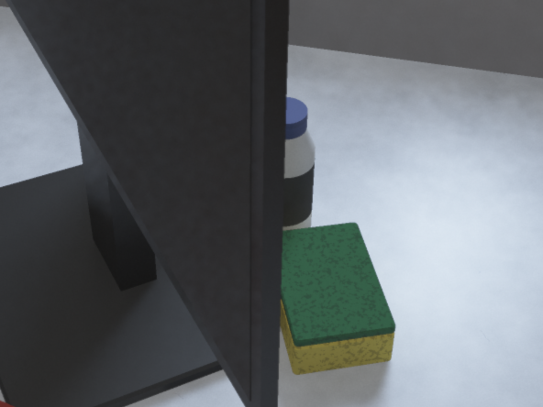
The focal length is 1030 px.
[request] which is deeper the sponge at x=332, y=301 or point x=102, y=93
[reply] The sponge at x=332, y=301 is farther.
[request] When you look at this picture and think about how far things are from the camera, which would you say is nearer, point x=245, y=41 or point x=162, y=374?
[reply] Point x=245, y=41, it seems.
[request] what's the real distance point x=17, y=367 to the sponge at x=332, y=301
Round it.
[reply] Straight line: 19 cm.
